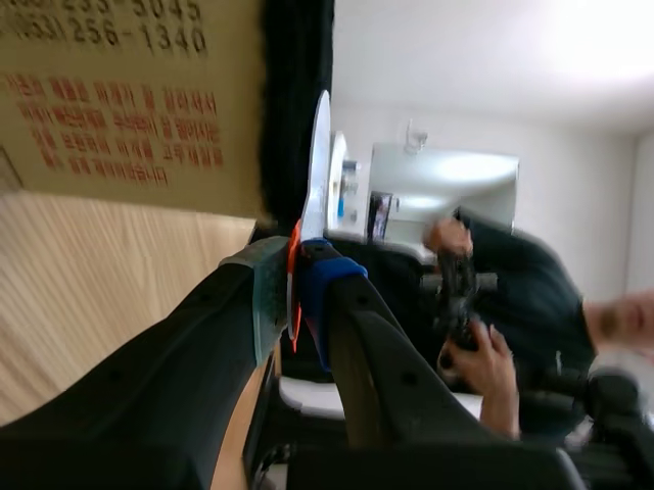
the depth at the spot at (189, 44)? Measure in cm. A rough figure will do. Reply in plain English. The spot at (189, 44) appears at a camera distance of 11cm.
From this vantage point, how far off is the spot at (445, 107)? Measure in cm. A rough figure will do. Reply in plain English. The spot at (445, 107) lies at roughly 235cm from the camera.
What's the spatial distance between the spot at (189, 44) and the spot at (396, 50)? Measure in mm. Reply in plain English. From the spot at (189, 44) to the spot at (396, 50) it is 1928mm.
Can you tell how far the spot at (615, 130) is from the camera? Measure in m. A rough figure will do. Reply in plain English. The spot at (615, 130) sits 2.27m from the camera.
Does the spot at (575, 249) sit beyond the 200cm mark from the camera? yes
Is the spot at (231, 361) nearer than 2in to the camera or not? no
